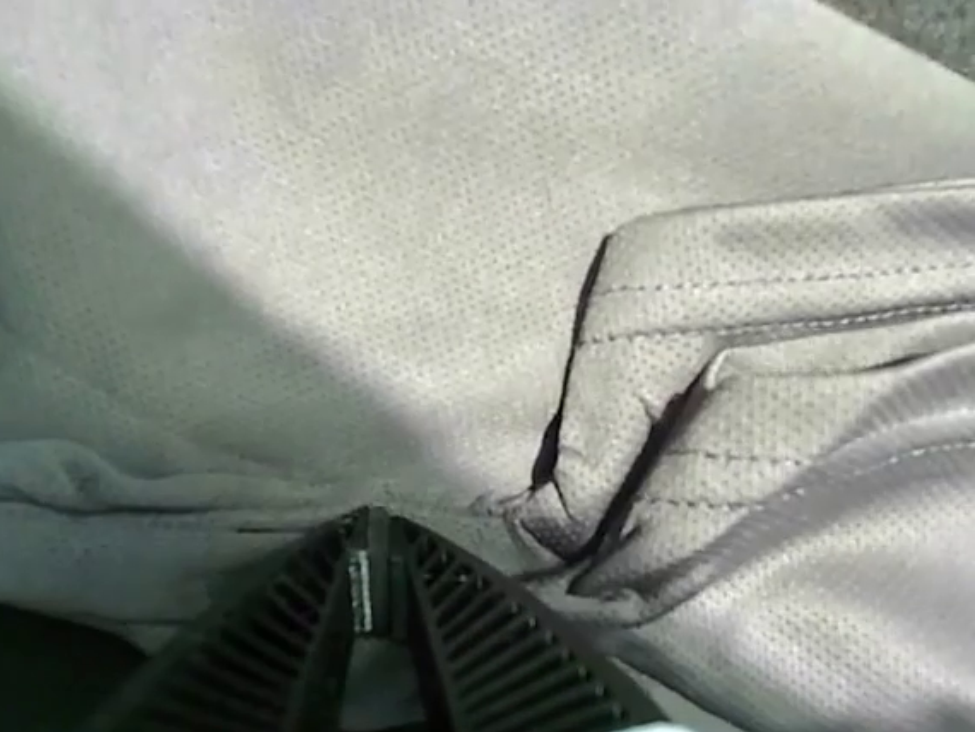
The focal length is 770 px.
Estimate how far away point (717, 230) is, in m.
0.124
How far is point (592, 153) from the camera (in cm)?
12.6
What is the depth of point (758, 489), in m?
0.124
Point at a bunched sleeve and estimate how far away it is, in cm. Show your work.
Pixel: (787, 464)
Edge pixels: (740, 206), (740, 724)
Apparent size = 724 - 206 = 518 px
Actual size ≈ 8.5 cm
Depth = focal length × actual size / apparent size = 770 × 8.5 / 518 = 12.6 cm
